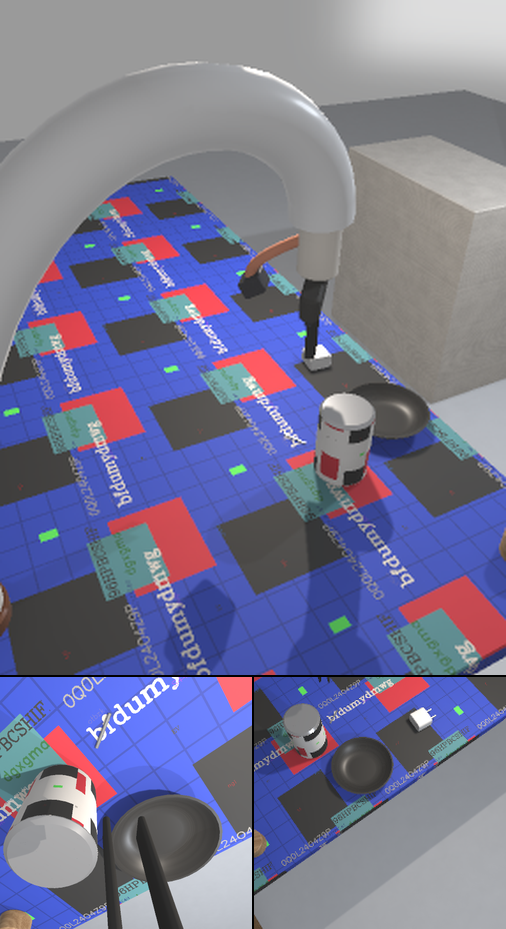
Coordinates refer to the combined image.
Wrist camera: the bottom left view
the bowl sideways distance from gripper: right 3.5 inches
distance, fingertips to the driver bit: 5.9 inches
depth reading for the cylinder at x=14, y=922: 14.5 inches
range to the can at x=55, y=829 from gripper tips: 2.7 inches
the cylinder at x=14, y=922 L/R of the gripper: left
Camera frame vertical offset sign from the gripper's centerline for the bowl: down
